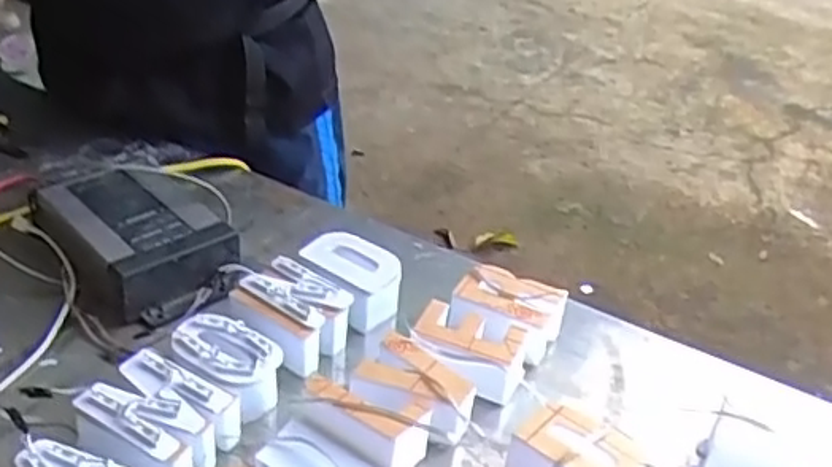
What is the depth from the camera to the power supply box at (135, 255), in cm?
78.3
